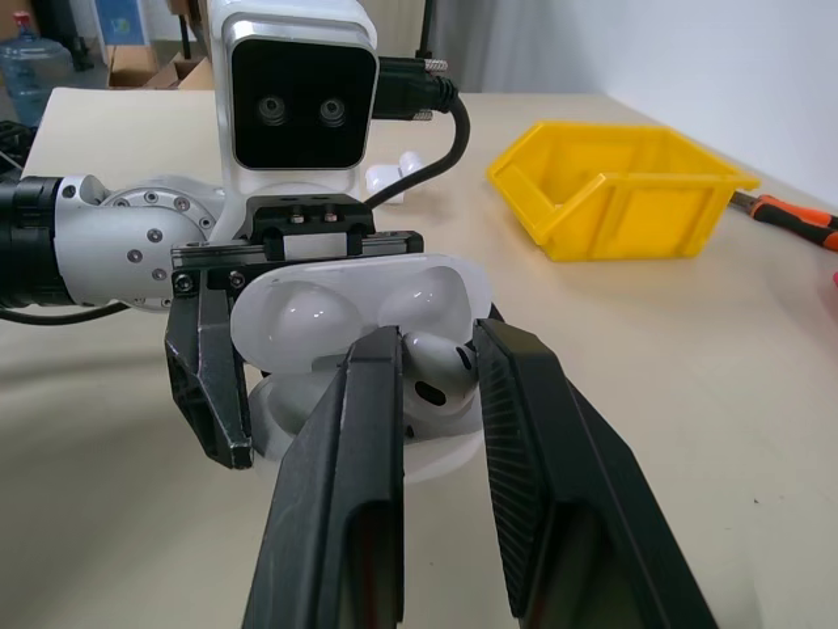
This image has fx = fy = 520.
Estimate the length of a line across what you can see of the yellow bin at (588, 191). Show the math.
Actual size ≈ 19.1 cm
Edge pixels: (500, 191), (733, 191)
Apparent size = 733 - 500 = 233 px
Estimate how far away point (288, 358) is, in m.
0.115
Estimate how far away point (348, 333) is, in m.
0.115
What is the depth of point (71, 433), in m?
0.239
